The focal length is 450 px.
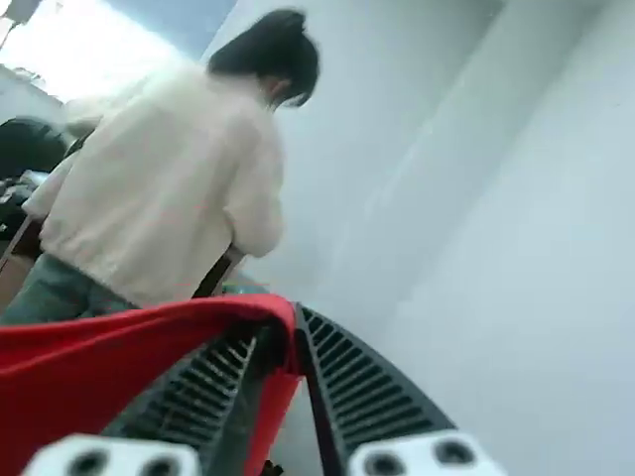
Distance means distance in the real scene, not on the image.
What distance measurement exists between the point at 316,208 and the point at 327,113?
17.60 inches

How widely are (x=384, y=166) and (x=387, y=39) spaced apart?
0.60 m

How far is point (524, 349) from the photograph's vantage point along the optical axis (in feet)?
3.30

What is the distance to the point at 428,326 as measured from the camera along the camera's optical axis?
1.39m

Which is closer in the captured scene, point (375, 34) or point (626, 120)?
point (626, 120)

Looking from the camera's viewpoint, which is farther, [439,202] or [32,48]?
[32,48]

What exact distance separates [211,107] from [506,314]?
846 mm

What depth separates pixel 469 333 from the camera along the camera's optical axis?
47.40 inches

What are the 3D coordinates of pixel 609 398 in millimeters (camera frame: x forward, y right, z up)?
(767, 508, -282)

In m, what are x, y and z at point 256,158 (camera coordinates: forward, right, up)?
(0.887, -0.109, 0.147)

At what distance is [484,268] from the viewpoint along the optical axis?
51.46 inches

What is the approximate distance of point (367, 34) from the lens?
2.11 meters

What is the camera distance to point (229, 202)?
887 mm

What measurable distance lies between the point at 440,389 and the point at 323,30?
5.513ft

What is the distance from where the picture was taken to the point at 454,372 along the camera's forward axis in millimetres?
1170

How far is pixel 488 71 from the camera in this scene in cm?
189.0
